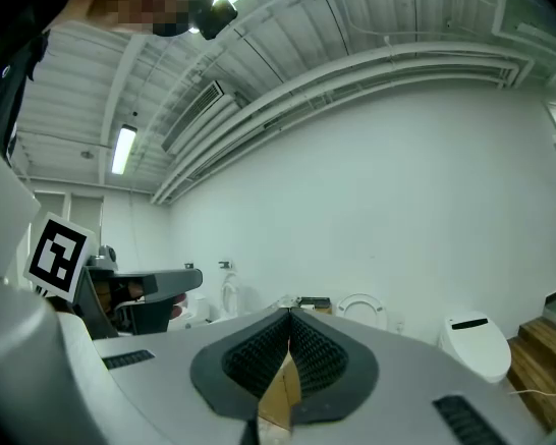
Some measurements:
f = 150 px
Query: How far does the camera sit from the raised seat at 363,308? In mm, please.
Result: 919
Query: Need depth of the spot at 271,199 from the camera. In mm, please.
Result: 1757
Query: I'd like to know how much farther the spot at 212,97 is than the spot at 407,149 from where the camera is. In mm, please.
Result: 266
Query: For this image, determine the depth of the spot at 159,231. In mm, please.
Result: 3274
